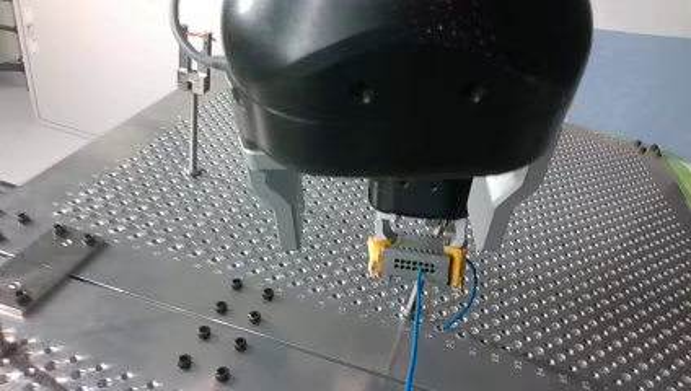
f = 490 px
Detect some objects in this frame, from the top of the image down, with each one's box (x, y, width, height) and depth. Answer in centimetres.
1. blue wire: [404, 269, 20, 122]; 40.3 cm
2. black screw: [15, 290, 16, 16]; 38.2 cm
3. black screw: [233, 337, 15, 15]; 39.0 cm
4. black screw: [178, 354, 14, 16]; 36.7 cm
5. black screw: [215, 367, 15, 16]; 36.4 cm

